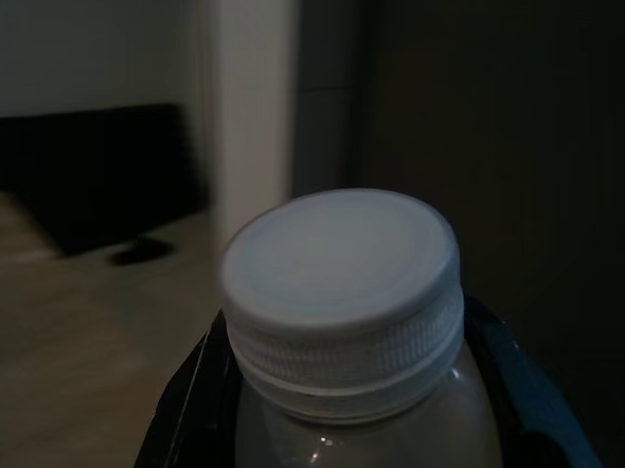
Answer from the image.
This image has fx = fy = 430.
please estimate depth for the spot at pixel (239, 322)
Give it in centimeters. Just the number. 6.4
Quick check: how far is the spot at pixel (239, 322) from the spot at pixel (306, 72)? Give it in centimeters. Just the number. 49.4
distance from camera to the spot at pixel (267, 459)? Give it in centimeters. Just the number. 6.8
